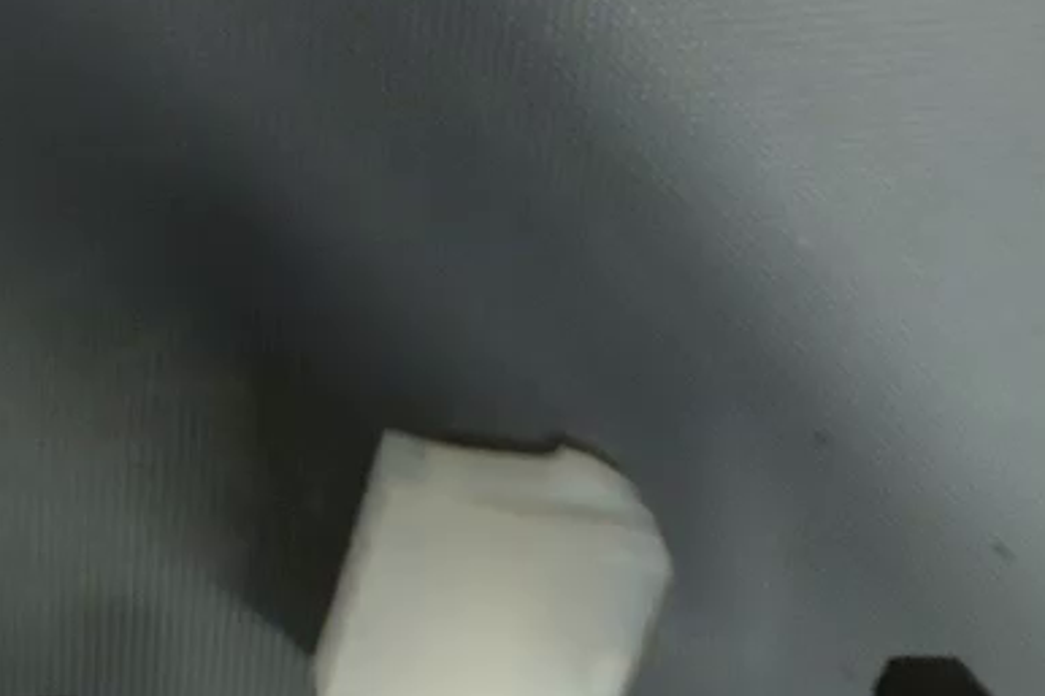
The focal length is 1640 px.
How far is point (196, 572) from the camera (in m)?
0.136
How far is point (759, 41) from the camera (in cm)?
11.8
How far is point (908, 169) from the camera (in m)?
0.122
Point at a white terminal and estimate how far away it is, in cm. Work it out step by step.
Position in the image: (491, 613)
Endpoints: (342, 569), (640, 660)
Size in the image = sqrt((640 - 342)^2 + (660 - 569)^2) = 312 px
Real size: about 2.4 cm
Depth = focal length * real size / size in the image = 1640 * 2.4 / 312 = 12.6 cm
